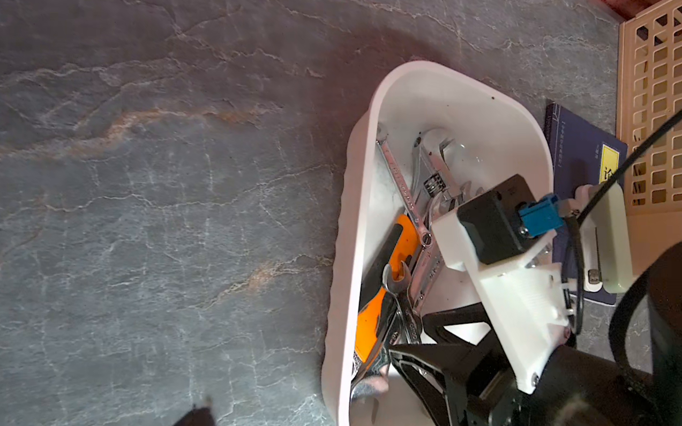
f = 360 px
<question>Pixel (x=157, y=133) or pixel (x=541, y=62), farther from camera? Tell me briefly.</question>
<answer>Comparing pixel (x=157, y=133) with pixel (x=541, y=62), the object at greater depth is pixel (x=541, y=62).</answer>
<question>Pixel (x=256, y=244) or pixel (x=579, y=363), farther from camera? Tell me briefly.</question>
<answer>Comparing pixel (x=256, y=244) with pixel (x=579, y=363), the object at greater depth is pixel (x=256, y=244).</answer>
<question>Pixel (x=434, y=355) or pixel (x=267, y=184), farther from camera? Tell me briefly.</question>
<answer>Comparing pixel (x=434, y=355) with pixel (x=267, y=184), the object at greater depth is pixel (x=267, y=184).</answer>
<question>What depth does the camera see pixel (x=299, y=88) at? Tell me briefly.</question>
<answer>The estimated depth of pixel (x=299, y=88) from the camera is 0.271 m.</answer>
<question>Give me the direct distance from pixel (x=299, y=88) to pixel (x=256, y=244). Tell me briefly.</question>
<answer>The distance of pixel (x=299, y=88) from pixel (x=256, y=244) is about 0.110 m.</answer>
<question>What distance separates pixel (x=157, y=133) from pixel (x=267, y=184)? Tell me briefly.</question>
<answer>The straight-line distance between pixel (x=157, y=133) and pixel (x=267, y=184) is 0.068 m.</answer>
